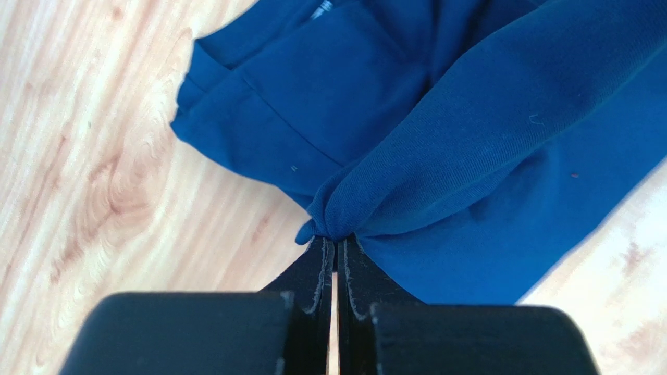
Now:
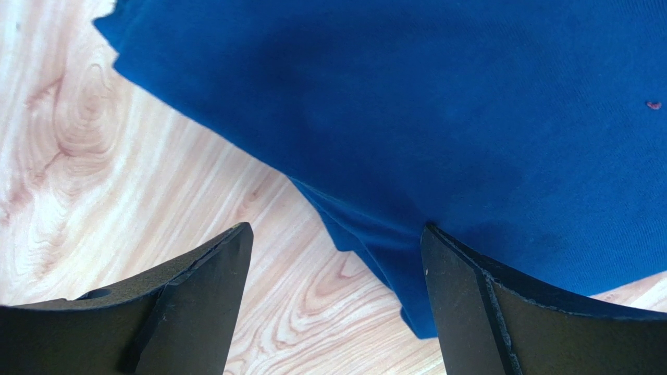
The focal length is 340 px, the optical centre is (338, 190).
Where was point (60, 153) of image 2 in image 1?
[112, 212]
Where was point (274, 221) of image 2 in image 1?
[281, 240]
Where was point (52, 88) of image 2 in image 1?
[110, 164]
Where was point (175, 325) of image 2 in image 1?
on the gripper
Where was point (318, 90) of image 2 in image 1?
[305, 141]
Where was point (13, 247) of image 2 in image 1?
[59, 301]
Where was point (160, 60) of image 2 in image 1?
[195, 134]
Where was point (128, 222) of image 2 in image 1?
[165, 260]
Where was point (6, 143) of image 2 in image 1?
[67, 211]
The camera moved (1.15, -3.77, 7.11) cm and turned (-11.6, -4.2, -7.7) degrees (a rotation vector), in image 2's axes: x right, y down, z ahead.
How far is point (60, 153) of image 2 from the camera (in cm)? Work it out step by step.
Match in image 1: (112, 212)
Lens distortion: small
Without the rotation = (112, 212) rotated by (11.6, 4.2, 7.7) degrees = (147, 115)
Disparity in x = 147 - 60 = 87 px
Pixels from centre = 147 - 338 = -191 px
Depth = (focal length * move right - pixels from centre * move ahead) / disparity = (340 * 1.15 - (-191) * 7.11) / 87 = (391 - (-1358.01)) / 87 = 1749.01 / 87 = 20.1 cm
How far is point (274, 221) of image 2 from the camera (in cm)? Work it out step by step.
Match in image 1: (281, 240)
Lens distortion: small
Without the rotation = (281, 240) rotated by (11.6, 4.2, 7.7) degrees = (305, 165)
Disparity in y = 165 - 221 = -56 px
Pixels from centre = 165 - 190 = -25 px
Depth = (focal length * move down - pixels from centre * move ahead) / disparity = (340 * (-3.77) - (-25) * 7.11) / (-56) = (-1281.8 - (-177.75)) / (-56) = -1104.05 / (-56) = 19.7 cm
